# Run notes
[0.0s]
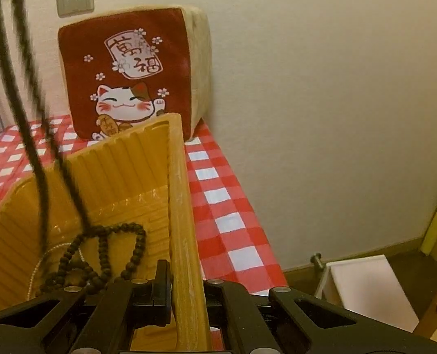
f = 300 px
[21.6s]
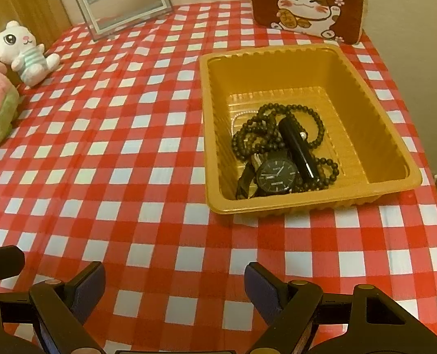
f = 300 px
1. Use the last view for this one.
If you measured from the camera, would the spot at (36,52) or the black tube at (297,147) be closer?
the black tube at (297,147)
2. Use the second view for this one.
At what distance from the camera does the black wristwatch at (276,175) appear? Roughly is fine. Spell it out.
twenty-nine centimetres
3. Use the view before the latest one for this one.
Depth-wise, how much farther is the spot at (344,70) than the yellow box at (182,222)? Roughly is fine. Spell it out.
sixty-five centimetres
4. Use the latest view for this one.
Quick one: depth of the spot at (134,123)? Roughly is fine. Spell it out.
forty-five centimetres
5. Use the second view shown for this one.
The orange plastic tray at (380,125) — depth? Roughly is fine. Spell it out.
thirty-one centimetres
